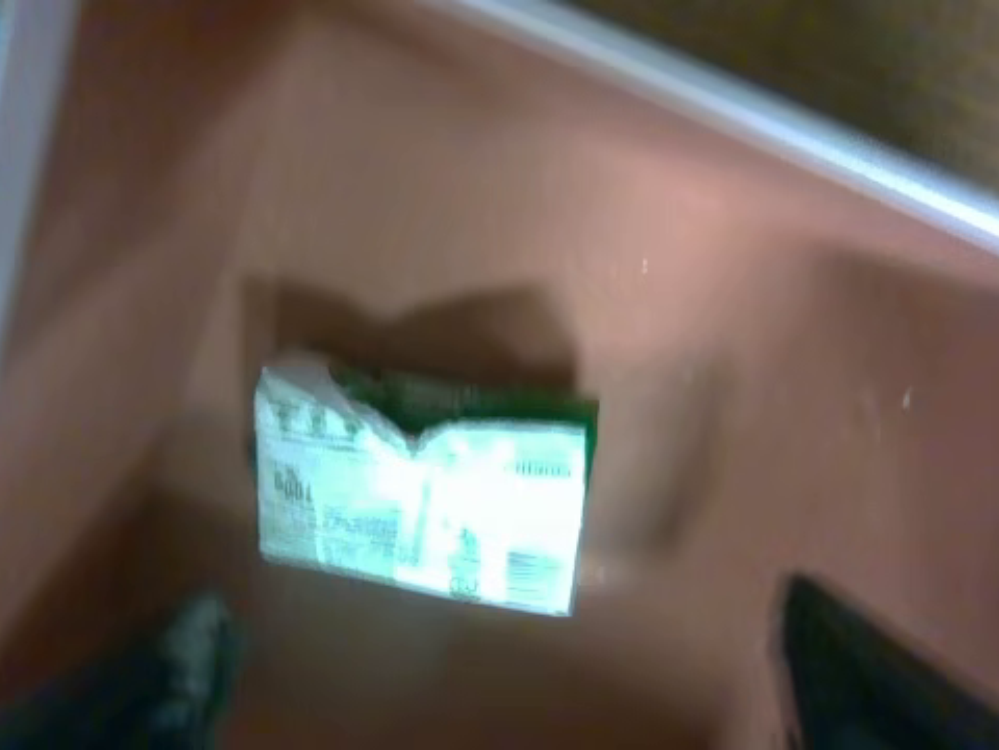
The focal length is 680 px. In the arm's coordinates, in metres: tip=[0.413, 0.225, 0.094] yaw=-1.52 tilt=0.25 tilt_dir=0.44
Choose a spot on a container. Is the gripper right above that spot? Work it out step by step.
Container: pixel (446, 188)
Spot straight below the gripper: (502, 463)
Offset right in the image ≈ -0.018 m
Offset up in the image ≈ 0.065 m
Image right, in the arm's axes = (cos(yaw), sin(yaw)) = (cos(-1.52), sin(-1.52)) = (0.051, -0.999)
Image up, in the arm's axes = (-sin(yaw), cos(yaw)) = (0.999, 0.051)
Move = offset right * image right + offset up * image up = -0.018 * (0.051, -0.999) + 0.065 * (0.999, 0.051) = (0.064, 0.021) m
Goal = tip + move = (0.413, 0.225) + (0.064, 0.021) = (0.477, 0.246) m
Distance to move = sqrt(0.064^2 + 0.021^2) = 0.067 m
Lined up (within 0.02 m)? 0.067 >= 0.02, so no
